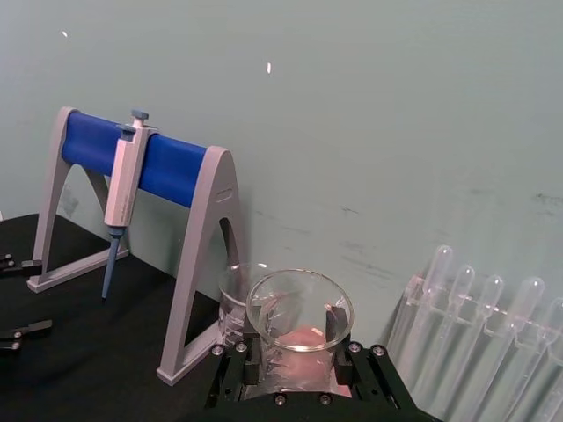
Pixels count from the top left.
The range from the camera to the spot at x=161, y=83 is 51cm.
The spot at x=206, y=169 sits 36cm from the camera.
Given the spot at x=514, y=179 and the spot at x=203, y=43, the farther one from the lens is the spot at x=203, y=43.
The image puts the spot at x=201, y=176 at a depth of 37cm.
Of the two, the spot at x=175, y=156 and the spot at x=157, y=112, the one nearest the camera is the spot at x=175, y=156.
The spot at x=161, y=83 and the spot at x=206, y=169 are 22cm apart.
